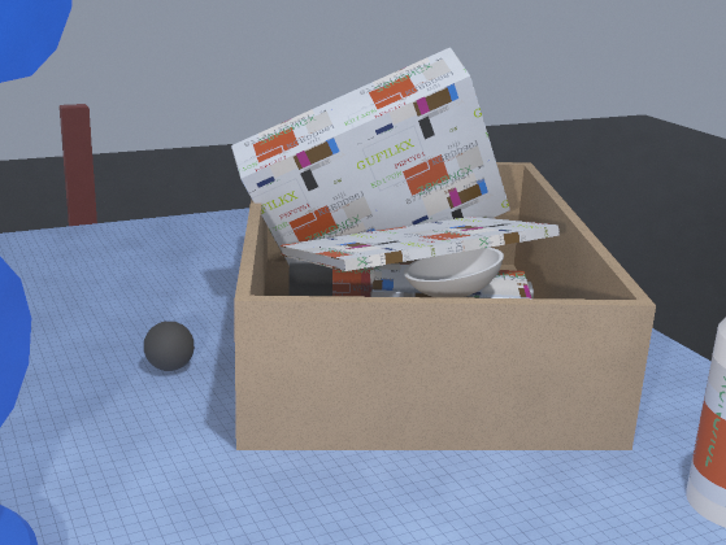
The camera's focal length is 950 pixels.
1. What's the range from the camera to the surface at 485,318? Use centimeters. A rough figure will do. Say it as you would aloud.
Sixty-eight centimetres
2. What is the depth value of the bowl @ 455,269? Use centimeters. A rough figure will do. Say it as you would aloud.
Eighty centimetres
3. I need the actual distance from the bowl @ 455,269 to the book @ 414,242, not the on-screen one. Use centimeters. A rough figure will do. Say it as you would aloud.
Four centimetres
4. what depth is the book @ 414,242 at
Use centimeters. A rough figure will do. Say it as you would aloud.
Eighty centimetres
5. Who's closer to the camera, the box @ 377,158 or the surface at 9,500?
The surface at 9,500
